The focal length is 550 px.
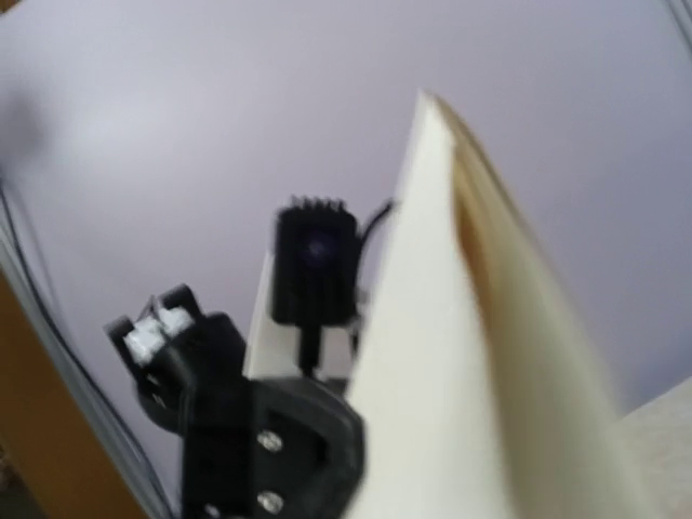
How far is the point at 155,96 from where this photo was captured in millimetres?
725

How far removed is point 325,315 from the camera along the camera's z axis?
8.88 inches

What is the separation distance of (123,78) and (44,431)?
3.760ft

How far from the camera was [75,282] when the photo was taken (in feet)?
2.500

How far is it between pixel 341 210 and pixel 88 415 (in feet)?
2.284

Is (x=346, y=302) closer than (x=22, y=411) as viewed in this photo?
Yes

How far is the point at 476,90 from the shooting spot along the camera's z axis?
708 mm

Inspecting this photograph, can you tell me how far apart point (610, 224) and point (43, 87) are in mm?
834

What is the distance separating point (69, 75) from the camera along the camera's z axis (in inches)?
28.48

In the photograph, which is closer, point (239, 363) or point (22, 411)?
point (239, 363)

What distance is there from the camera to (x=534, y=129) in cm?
71.2

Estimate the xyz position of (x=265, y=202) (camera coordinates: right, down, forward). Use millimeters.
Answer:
(-101, -77, 738)

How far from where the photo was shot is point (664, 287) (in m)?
0.731

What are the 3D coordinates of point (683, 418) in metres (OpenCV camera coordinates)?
(0.435, 0.202, 0.617)

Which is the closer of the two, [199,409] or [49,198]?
[199,409]

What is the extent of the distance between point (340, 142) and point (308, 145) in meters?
0.042

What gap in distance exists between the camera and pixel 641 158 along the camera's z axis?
2.339 ft

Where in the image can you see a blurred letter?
[476,368]
